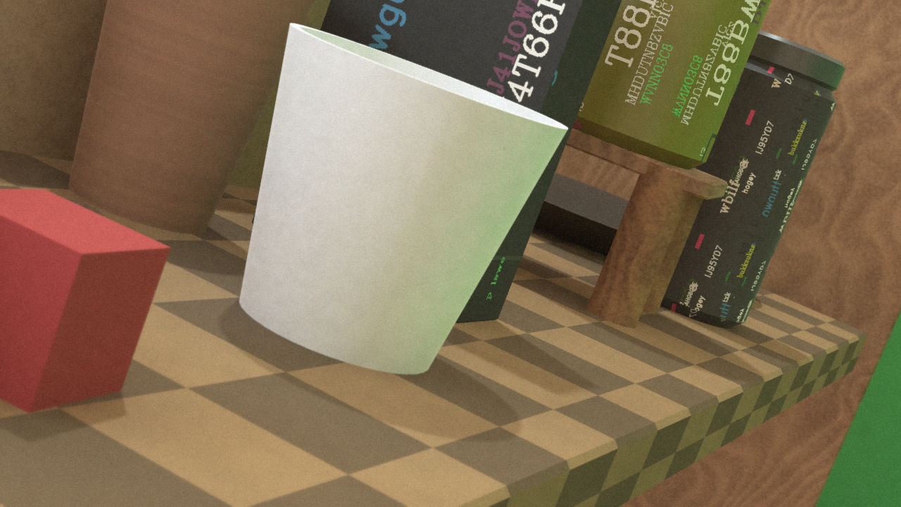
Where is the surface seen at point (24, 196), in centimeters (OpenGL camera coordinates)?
(-9.0, 1.2, -30.2)

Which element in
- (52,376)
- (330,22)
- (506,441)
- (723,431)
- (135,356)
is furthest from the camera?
(723,431)

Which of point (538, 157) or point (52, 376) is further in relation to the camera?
point (538, 157)

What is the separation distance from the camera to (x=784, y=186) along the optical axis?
0.718 metres

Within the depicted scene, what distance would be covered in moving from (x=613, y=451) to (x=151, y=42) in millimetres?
196

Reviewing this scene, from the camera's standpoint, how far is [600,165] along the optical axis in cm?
106.9

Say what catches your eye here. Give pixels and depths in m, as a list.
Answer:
- cup [382, 201]: 0.386 m

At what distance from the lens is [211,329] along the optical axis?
384 millimetres

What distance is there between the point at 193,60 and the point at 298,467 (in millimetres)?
196

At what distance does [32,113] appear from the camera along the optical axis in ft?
1.678

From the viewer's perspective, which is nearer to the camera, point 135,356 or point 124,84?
point 135,356

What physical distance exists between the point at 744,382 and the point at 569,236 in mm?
252

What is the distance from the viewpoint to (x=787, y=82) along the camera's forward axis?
704 millimetres

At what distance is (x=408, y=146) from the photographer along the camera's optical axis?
38.1 cm

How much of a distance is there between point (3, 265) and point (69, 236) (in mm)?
14

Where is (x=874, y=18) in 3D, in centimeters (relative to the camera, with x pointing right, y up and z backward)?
(29.4, 16.3, -99.0)

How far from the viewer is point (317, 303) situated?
0.397 m

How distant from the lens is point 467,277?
40.9 cm
